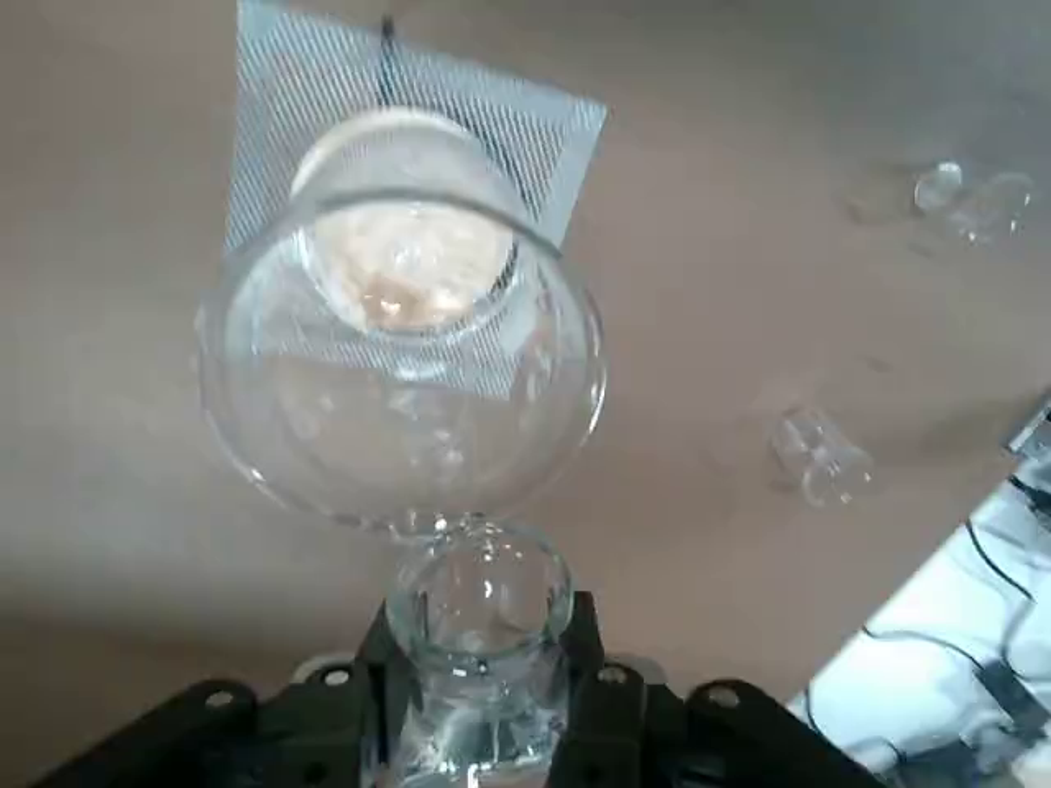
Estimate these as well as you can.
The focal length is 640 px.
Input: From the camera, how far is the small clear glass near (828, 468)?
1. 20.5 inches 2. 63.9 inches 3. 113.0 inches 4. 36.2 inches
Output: 1
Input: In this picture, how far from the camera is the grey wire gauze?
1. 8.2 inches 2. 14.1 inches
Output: 1
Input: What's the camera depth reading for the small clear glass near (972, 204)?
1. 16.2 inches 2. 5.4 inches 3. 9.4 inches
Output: 1
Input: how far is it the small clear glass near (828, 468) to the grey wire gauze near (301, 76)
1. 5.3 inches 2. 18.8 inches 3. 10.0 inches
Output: 2
